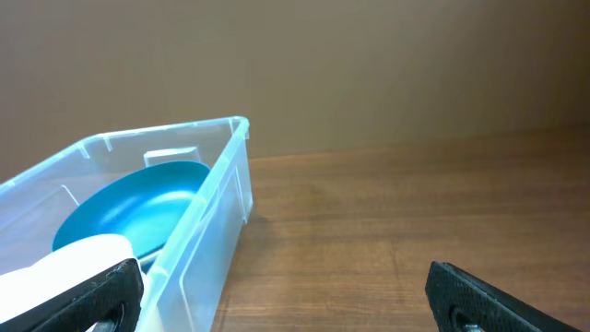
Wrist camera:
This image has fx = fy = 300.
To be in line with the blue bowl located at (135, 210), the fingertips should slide 0.232 metres to the left.
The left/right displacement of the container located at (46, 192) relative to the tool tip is 0.319 metres to the left.
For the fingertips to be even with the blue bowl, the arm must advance 0.297 metres.
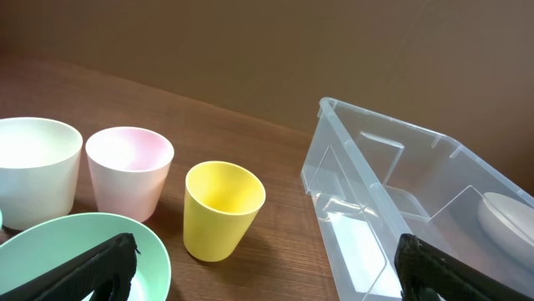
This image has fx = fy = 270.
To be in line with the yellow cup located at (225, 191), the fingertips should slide 0.046 metres to the left.
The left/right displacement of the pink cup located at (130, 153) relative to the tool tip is 0.149 metres to the left.
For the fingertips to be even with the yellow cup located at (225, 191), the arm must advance 0.179 metres.
